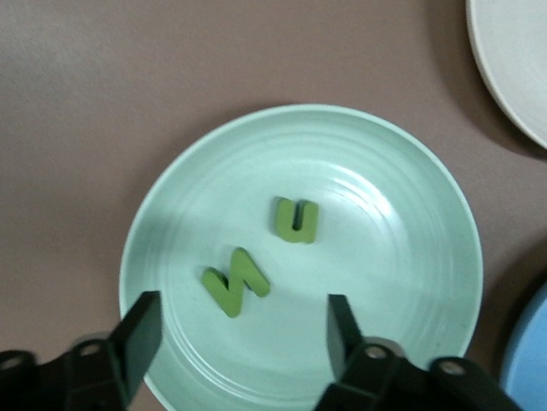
planar gripper move to the plate near (x=397, y=229) (inches; positive means right and up):
(3, 1)
